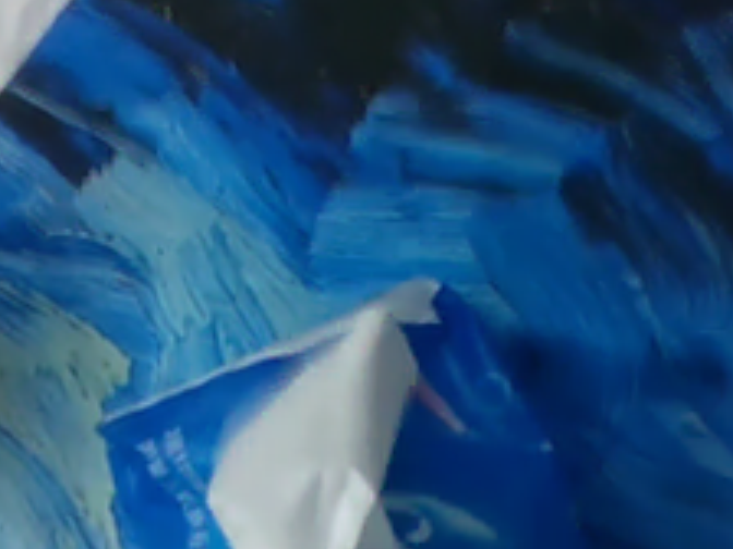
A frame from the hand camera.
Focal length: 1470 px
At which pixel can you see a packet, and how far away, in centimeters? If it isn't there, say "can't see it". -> (165, 482), 34 centimeters
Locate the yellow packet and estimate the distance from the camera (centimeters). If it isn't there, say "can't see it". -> can't see it
